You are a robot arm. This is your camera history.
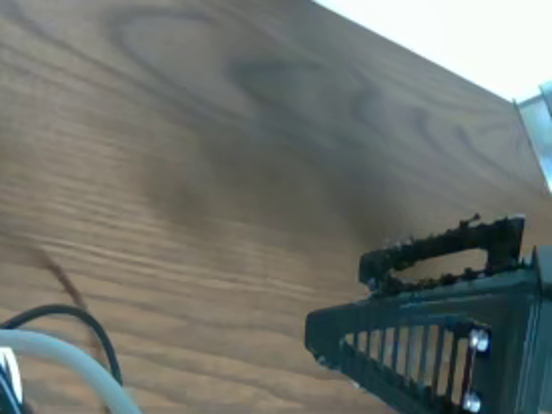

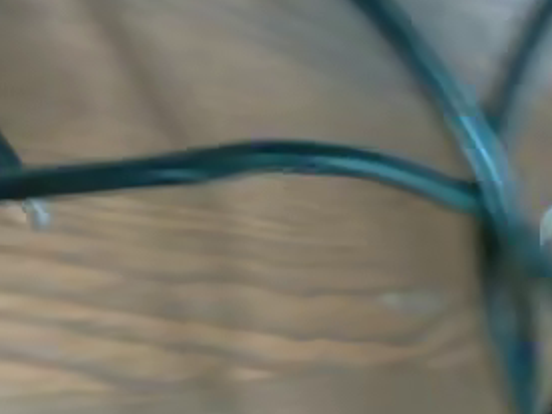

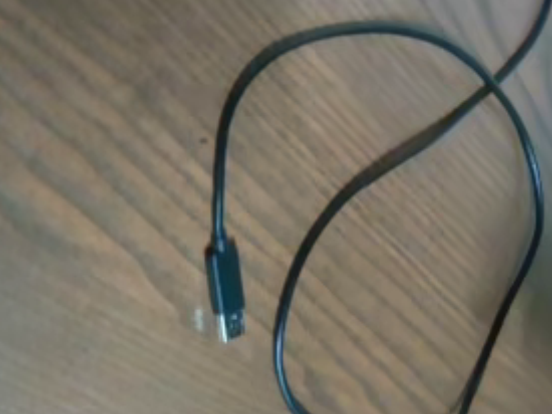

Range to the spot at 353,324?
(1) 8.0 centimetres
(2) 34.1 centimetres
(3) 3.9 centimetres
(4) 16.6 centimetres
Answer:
2
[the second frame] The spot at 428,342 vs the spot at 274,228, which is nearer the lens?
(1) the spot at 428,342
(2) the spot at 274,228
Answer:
2
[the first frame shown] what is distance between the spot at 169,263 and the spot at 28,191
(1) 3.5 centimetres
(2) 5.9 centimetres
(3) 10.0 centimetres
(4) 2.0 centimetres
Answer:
3
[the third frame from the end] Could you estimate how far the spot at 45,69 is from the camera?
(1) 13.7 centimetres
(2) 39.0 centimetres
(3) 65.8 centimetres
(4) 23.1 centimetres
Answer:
2
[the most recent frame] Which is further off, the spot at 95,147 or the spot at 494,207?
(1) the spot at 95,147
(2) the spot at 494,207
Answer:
2
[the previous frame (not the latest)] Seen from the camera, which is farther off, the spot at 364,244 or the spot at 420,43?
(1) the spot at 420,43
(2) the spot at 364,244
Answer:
1
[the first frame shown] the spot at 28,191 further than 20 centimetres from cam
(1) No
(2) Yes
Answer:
2
